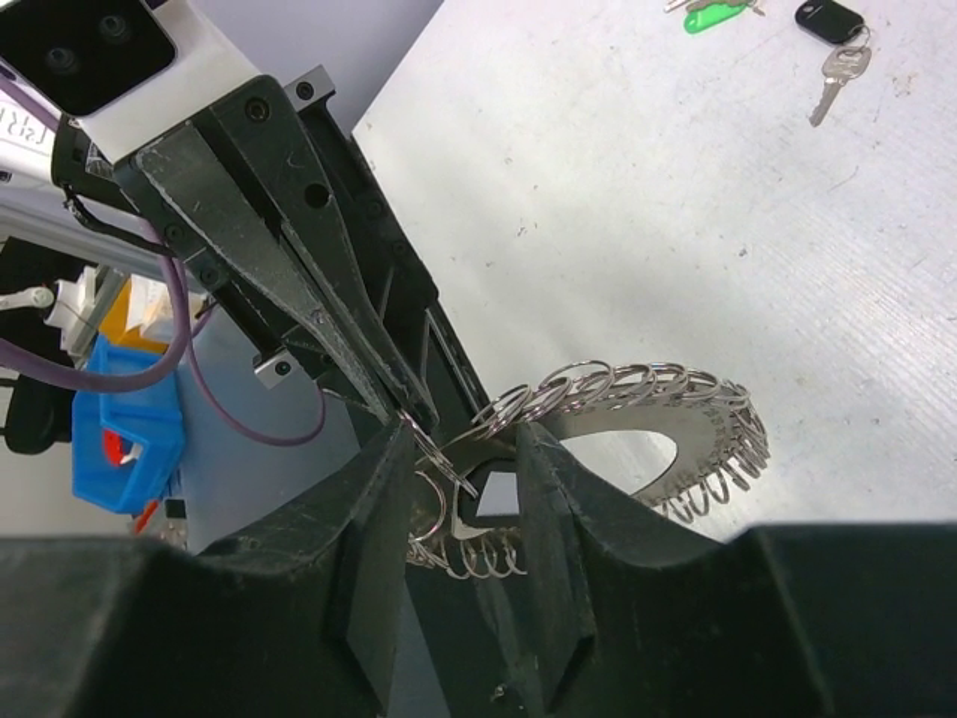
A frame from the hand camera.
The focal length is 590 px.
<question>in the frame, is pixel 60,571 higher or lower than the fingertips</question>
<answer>lower</answer>
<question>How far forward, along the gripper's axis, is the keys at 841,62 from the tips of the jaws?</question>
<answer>30.2 centimetres</answer>
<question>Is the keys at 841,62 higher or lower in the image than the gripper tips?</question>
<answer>higher</answer>
